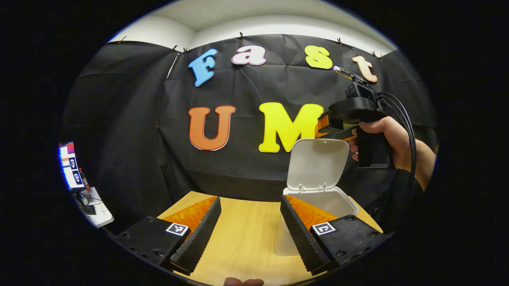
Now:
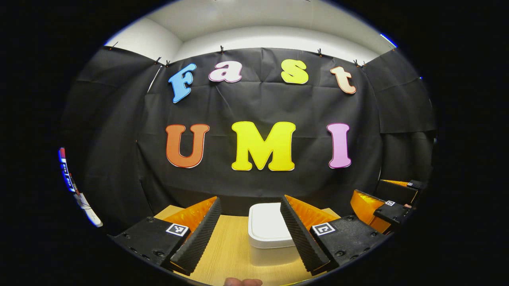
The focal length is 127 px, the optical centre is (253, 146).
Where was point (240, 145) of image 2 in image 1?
[268, 126]
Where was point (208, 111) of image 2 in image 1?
[234, 93]
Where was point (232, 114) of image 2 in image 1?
[259, 96]
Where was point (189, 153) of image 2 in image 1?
[214, 135]
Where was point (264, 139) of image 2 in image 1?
[292, 120]
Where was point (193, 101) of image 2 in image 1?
[216, 84]
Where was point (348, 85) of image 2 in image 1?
[370, 74]
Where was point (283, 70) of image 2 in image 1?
[307, 55]
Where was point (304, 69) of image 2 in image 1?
[328, 55]
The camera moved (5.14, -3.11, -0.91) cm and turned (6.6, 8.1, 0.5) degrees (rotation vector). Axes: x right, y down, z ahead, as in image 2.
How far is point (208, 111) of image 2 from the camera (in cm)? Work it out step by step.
Match in image 1: (234, 93)
Lens distortion: too large to triangulate
Depth ≈ 63.3 cm
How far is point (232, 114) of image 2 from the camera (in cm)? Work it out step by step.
Match in image 1: (259, 96)
Lens distortion: too large to triangulate
Depth ≈ 63.6 cm
